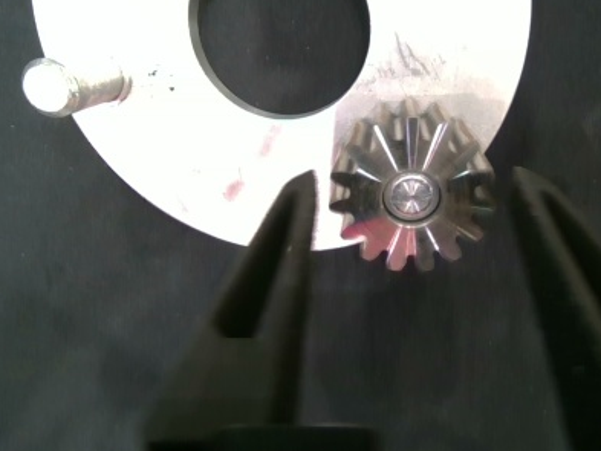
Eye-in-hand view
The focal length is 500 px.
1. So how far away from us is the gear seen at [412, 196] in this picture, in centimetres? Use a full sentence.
Relative to the camera, the gear seen at [412, 196] sits at a depth of 11.5 cm.
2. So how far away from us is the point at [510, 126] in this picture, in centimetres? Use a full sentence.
Relative to the camera, the point at [510, 126] sits at a depth of 14.5 cm.
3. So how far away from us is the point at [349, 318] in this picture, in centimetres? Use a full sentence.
Relative to the camera, the point at [349, 318] sits at a depth of 18.3 cm.
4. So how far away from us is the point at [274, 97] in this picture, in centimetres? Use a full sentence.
Relative to the camera, the point at [274, 97] sits at a depth of 15.4 cm.
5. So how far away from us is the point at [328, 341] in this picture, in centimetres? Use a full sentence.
Relative to the camera, the point at [328, 341] sits at a depth of 18.9 cm.
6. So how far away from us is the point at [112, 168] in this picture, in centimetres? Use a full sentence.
Relative to the camera, the point at [112, 168] sits at a depth of 17.5 cm.
